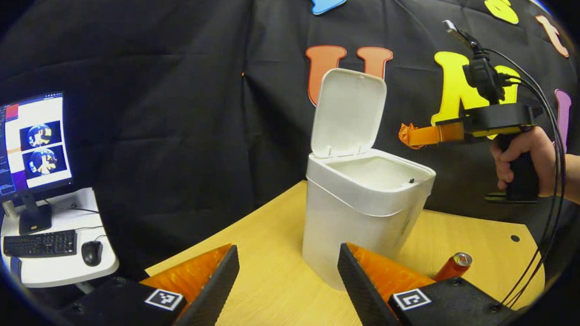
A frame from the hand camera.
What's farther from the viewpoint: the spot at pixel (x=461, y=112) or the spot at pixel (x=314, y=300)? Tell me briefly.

The spot at pixel (x=461, y=112) is the more distant one.

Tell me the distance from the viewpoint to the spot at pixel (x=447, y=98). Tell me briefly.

I'd estimate 0.502 meters.

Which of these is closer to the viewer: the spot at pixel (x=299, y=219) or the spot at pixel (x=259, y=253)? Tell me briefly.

Closer: the spot at pixel (x=259, y=253)

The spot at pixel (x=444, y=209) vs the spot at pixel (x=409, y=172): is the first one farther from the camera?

Yes

